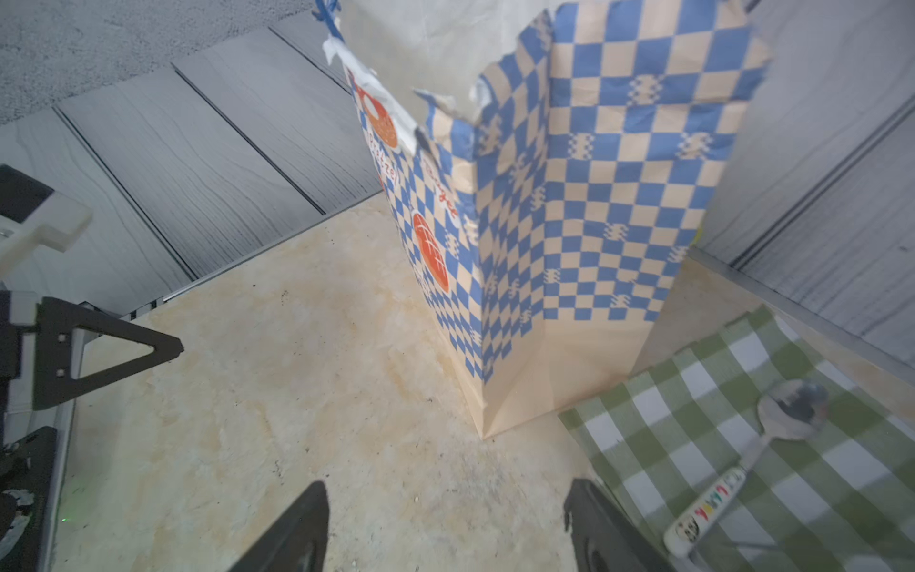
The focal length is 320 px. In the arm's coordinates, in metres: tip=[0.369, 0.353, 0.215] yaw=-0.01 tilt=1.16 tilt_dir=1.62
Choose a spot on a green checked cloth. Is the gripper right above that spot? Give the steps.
Green checked cloth: pixel (821, 511)
Going straight down, the gripper lands at: (487, 549)
Error right in the image ≈ 0.230 m
Error up in the image ≈ 0.017 m
Image right, in the arm's axes = (cos(yaw), sin(yaw)) = (cos(-0.01), sin(-0.01)) = (1.000, -0.010)
Image up, in the arm's axes = (-sin(yaw), cos(yaw)) = (0.010, 1.000)
Move = error right × image right + error up × image up = 0.230 × (1.000, -0.010) + 0.017 × (0.010, 1.000) = (0.230, 0.015) m
New position = tip + move = (0.369, 0.353) + (0.230, 0.015) = (0.599, 0.368) m
Distance to move = √(0.230² + 0.015²) = 0.230 m
Lined up (within 0.02 m)? 0.230 ≥ 0.02, so no
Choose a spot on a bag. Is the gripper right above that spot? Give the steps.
Bag: pixel (551, 171)
Going straight down, the gripper lands at: (487, 549)
Error right in the image ≈ 0.049 m
Error up in the image ≈ 0.123 m
Image right, in the arm's axes = (cos(yaw), sin(yaw)) = (cos(-0.01), sin(-0.01)) = (1.000, -0.010)
Image up, in the arm's axes = (-sin(yaw), cos(yaw)) = (0.010, 1.000)
Move = error right × image right + error up × image up = 0.049 × (1.000, -0.010) + 0.123 × (0.010, 1.000) = (0.050, 0.123) m
New position = tip + move = (0.369, 0.353) + (0.050, 0.123) = (0.419, 0.476) m
Distance to move = √(0.050² + 0.123²) = 0.133 m
Lined up (within 0.02 m)? 0.133 ≥ 0.02, so no
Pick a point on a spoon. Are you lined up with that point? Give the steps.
Spoon: pixel (792, 408)
Going straight down, the gripper lands at: (487, 549)
Error right in the image ≈ 0.241 m
Error up in the image ≈ 0.078 m
Image right, in the arm's axes = (cos(yaw), sin(yaw)) = (cos(-0.01), sin(-0.01)) = (1.000, -0.010)
Image up, in the arm's axes = (-sin(yaw), cos(yaw)) = (0.010, 1.000)
Move = error right × image right + error up × image up = 0.241 × (1.000, -0.010) + 0.078 × (0.010, 1.000) = (0.242, 0.076) m
New position = tip + move = (0.369, 0.353) + (0.242, 0.076) = (0.611, 0.429) m
Distance to move = √(0.242² + 0.076²) = 0.254 m
Lined up (within 0.02 m)? 0.254 ≥ 0.02, so no
